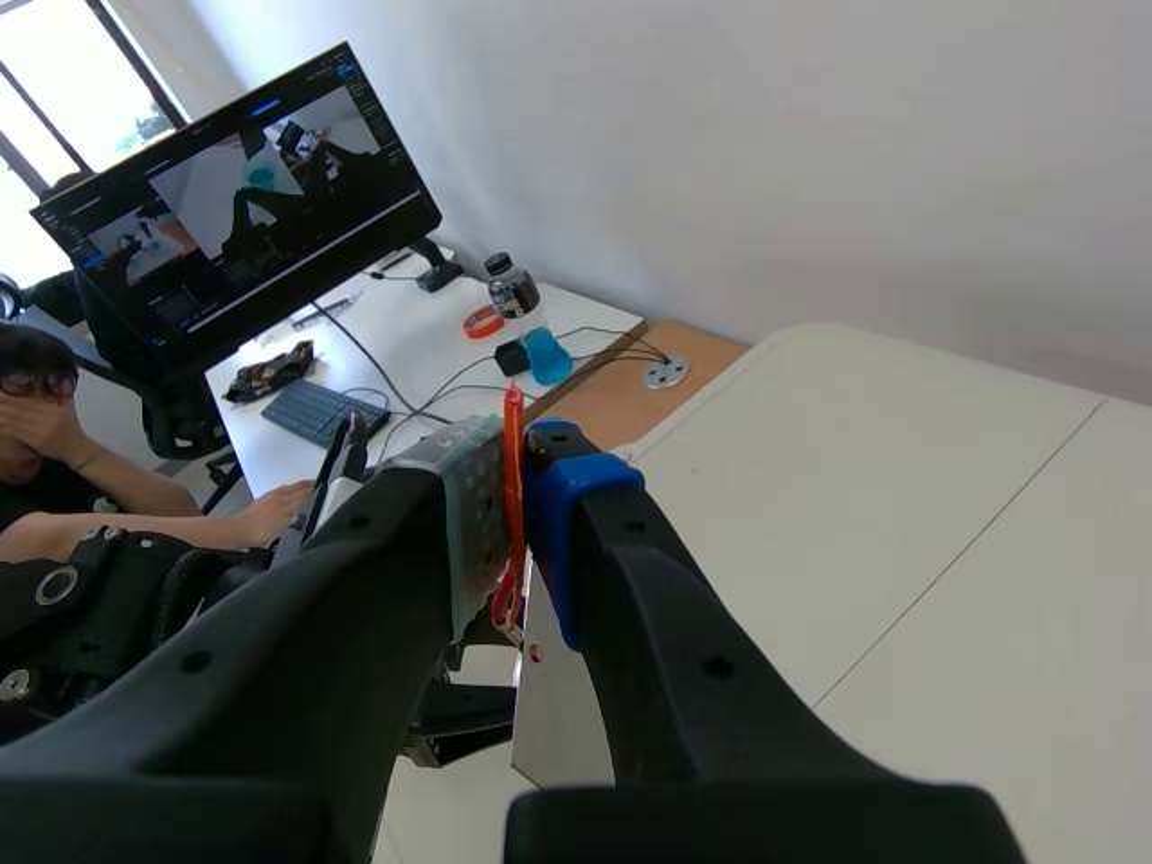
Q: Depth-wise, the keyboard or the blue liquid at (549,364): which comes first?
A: blue liquid
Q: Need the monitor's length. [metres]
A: 0.6
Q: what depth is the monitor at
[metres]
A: 1.3
